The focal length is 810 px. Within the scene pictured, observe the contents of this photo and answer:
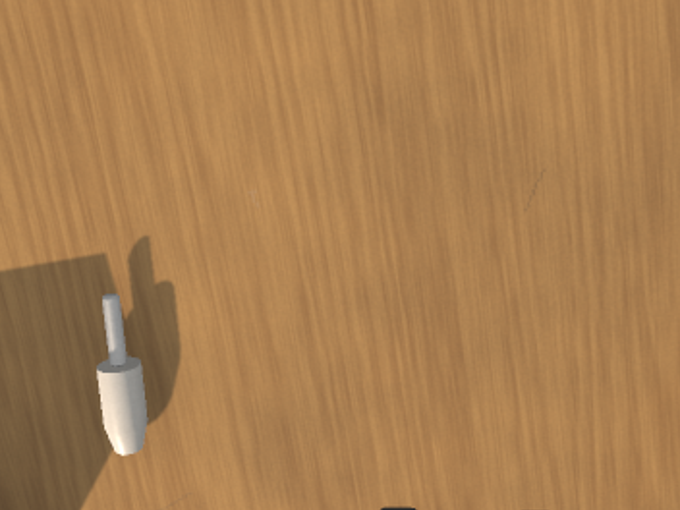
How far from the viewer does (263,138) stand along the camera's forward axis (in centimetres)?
19.0

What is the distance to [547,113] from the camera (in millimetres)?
179

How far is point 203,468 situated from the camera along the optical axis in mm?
215

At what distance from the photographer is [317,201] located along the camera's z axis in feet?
0.629

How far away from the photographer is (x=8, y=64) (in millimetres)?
193

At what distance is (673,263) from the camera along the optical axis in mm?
184

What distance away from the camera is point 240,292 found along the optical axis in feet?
0.657

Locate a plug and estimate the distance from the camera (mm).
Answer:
(120, 385), 200 mm

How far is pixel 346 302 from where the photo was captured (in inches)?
7.77
